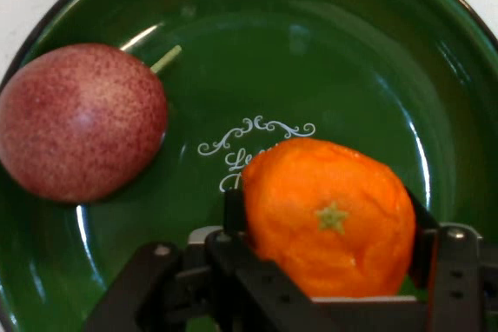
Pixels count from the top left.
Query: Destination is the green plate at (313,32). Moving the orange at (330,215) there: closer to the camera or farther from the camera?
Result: Farther.
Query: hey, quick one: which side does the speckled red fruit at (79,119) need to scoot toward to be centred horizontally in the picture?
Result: Right.
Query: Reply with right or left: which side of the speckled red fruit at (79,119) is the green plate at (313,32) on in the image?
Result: Right.
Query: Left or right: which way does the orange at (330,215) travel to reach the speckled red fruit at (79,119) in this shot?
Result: Left.
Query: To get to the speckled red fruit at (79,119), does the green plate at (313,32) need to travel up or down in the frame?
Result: Down.
